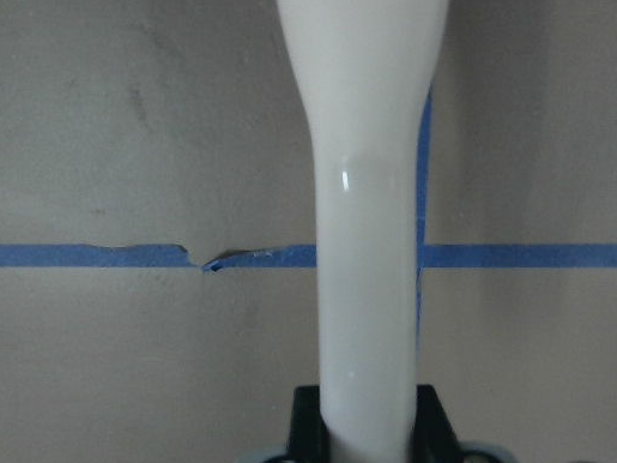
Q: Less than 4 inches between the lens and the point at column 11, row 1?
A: no
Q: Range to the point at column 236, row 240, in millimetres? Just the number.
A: 208
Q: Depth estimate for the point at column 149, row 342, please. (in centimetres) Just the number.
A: 23.3
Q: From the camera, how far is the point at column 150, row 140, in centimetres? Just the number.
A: 19.3
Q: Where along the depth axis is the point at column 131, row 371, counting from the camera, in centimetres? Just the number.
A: 24.1
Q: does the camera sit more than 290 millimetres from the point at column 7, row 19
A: no
